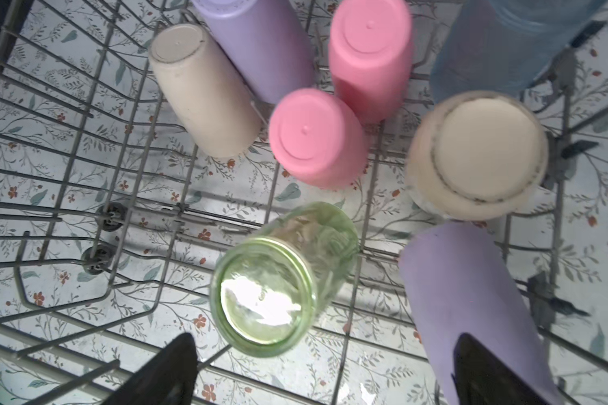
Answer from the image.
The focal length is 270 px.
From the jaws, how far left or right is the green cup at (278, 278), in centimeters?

2.3 left

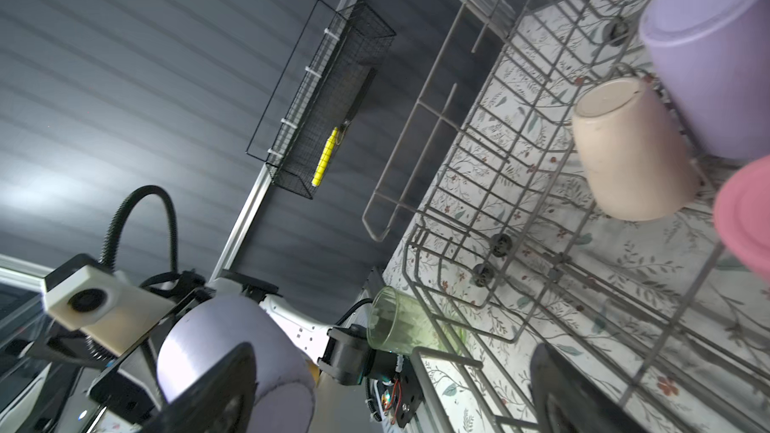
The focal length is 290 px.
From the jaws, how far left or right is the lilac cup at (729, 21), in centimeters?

18.8 right

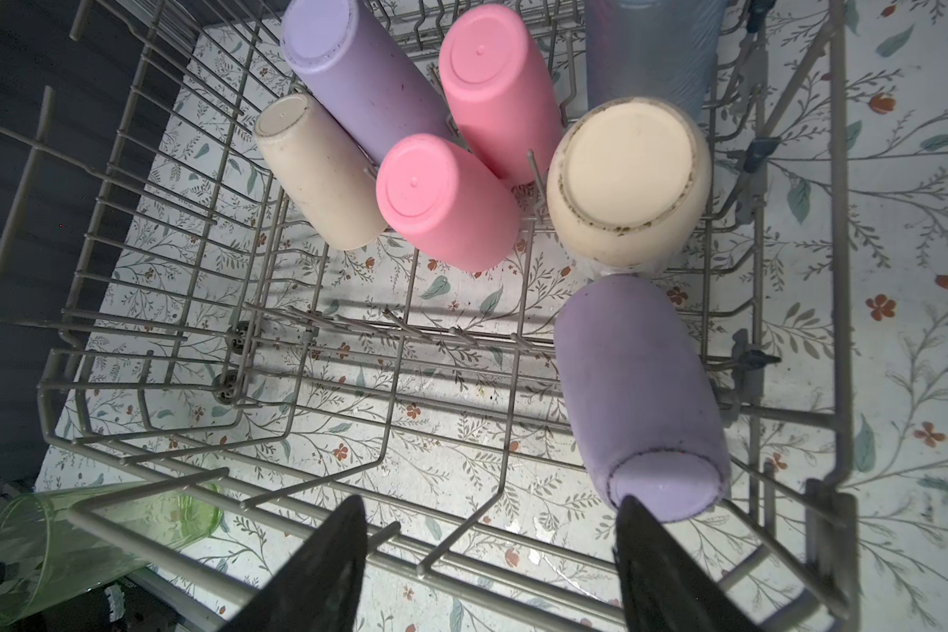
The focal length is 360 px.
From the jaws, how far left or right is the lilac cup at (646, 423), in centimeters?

6.3 right

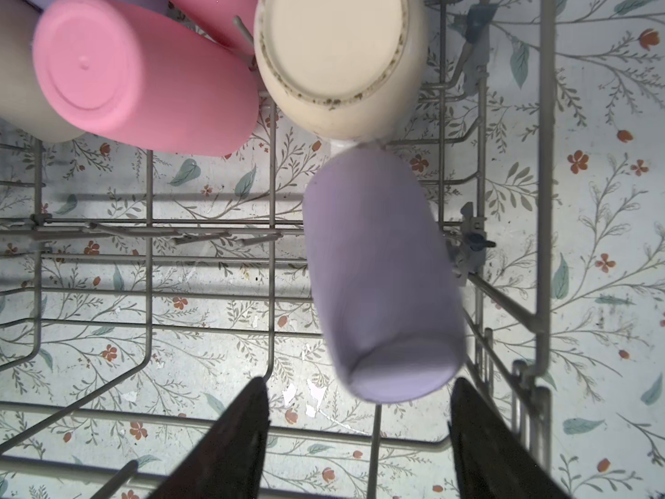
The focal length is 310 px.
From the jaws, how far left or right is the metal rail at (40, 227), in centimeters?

27.4 left

